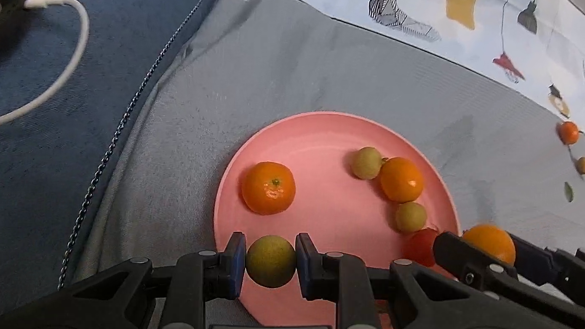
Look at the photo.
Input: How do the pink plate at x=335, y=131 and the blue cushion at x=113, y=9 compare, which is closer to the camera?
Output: The blue cushion
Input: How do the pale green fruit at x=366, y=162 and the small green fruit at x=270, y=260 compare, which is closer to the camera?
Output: The small green fruit
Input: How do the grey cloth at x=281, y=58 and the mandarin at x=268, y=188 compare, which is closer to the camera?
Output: The mandarin
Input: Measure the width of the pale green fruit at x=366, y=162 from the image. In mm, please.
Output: About 29 mm
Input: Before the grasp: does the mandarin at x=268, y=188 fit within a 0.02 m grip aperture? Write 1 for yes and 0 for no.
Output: 0
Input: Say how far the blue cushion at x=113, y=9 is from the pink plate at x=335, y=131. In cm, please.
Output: About 20.8 cm
